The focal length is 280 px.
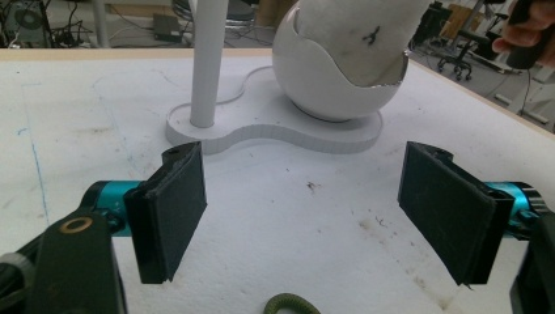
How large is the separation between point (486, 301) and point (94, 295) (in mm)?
235

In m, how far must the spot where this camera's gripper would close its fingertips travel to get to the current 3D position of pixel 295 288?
0.086

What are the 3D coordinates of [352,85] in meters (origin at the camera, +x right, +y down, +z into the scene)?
(0.065, -0.060, 0.242)

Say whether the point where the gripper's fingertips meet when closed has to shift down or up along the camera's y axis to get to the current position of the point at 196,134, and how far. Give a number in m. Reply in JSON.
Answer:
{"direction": "up", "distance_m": 0.024}

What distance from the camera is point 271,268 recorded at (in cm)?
16.8

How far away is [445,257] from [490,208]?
0.069 ft

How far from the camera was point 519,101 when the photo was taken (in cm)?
237.7

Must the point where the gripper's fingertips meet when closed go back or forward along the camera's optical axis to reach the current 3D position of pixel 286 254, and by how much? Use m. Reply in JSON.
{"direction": "forward", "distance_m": 0.066}

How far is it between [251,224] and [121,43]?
188.9cm

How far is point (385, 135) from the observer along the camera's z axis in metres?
0.337

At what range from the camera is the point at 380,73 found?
0.281 metres

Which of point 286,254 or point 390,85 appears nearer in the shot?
point 286,254

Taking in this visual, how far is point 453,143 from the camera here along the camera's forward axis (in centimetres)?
37.3

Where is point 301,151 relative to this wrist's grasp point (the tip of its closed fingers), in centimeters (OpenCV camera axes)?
(1.3, -1.1, 15.6)

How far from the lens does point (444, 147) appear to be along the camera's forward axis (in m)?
0.356

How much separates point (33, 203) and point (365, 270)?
0.206 metres

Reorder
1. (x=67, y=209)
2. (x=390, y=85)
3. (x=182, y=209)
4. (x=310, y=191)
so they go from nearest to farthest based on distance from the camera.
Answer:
1. (x=182, y=209)
2. (x=67, y=209)
3. (x=310, y=191)
4. (x=390, y=85)

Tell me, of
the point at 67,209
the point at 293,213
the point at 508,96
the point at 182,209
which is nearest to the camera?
the point at 182,209

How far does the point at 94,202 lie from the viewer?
0.076 m

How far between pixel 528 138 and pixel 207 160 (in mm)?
536

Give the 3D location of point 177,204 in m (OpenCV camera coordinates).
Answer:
(-0.028, 0.014, 0.080)

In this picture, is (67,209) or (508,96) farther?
(508,96)

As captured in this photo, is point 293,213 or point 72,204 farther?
point 293,213

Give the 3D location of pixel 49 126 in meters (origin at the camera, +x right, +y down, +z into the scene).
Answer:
(-0.172, -0.023, 0.212)

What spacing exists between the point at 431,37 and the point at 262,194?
4410 mm

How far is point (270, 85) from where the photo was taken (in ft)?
1.079

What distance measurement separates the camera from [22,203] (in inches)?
6.35
